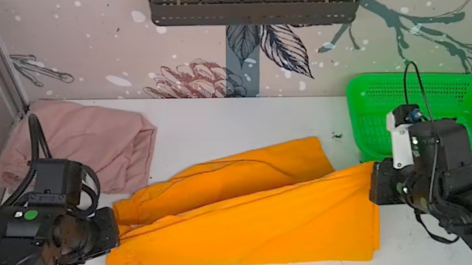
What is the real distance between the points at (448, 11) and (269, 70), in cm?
42.9
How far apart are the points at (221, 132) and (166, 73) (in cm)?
20.9
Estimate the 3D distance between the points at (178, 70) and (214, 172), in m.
0.314
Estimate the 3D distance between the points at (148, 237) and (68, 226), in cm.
23.1
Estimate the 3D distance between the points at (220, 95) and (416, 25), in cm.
50.5
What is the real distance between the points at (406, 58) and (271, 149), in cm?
41.5
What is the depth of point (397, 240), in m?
0.977
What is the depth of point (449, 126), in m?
0.593
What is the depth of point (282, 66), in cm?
120.3
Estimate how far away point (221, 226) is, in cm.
80.8
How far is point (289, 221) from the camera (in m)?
0.810
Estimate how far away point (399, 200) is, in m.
0.674
